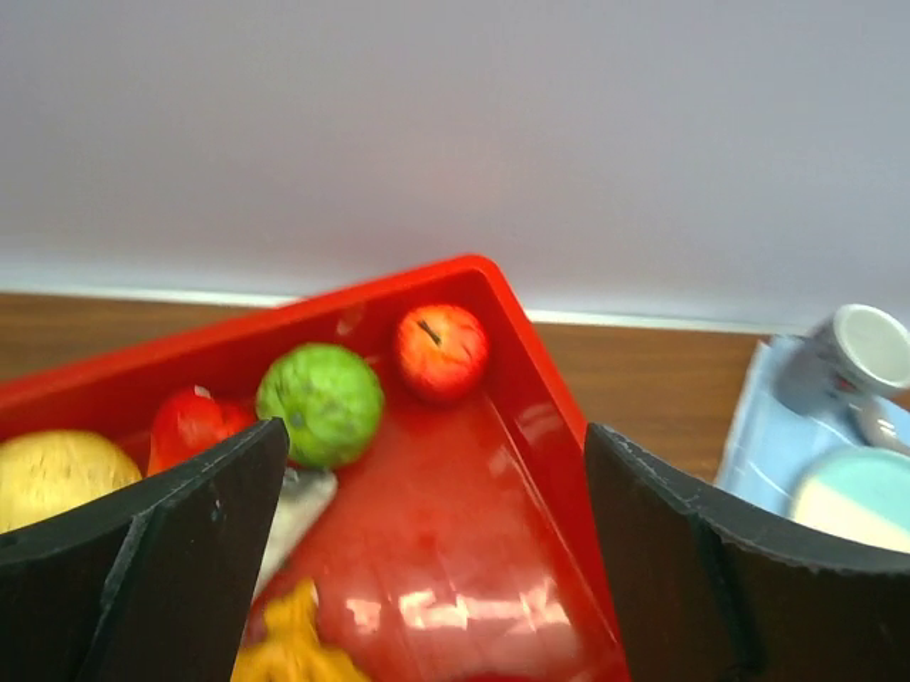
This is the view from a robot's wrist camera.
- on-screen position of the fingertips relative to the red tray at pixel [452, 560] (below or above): above
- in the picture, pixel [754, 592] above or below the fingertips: below
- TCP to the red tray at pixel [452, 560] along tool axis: 53 mm
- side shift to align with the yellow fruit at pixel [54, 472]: 192 mm to the left
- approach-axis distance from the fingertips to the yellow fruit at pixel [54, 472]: 53 mm
